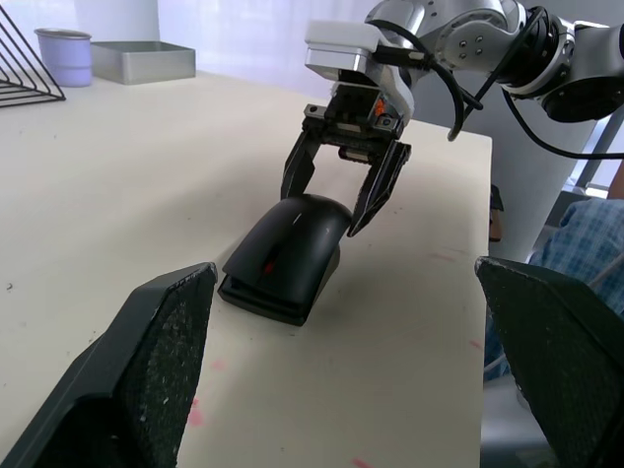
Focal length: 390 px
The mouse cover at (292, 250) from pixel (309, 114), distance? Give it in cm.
12.7 cm.

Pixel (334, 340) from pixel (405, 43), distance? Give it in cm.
21.5 cm.

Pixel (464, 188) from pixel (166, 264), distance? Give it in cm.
34.2 cm.

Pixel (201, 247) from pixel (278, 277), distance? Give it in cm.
7.9 cm.

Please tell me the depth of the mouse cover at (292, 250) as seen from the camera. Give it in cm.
23.5 cm.

